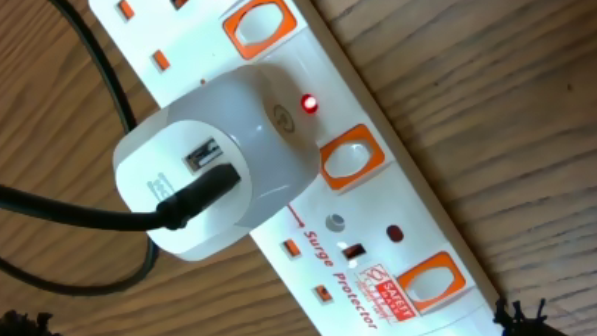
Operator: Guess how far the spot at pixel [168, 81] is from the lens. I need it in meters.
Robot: About 0.175 meters
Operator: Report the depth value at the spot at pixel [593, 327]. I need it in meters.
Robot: About 0.185 meters
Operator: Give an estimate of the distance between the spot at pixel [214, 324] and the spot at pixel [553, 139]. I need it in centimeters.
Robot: About 18.3 centimeters
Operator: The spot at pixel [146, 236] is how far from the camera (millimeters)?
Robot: About 245 millimeters
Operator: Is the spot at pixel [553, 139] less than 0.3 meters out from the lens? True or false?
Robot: True
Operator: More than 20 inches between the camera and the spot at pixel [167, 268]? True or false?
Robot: False
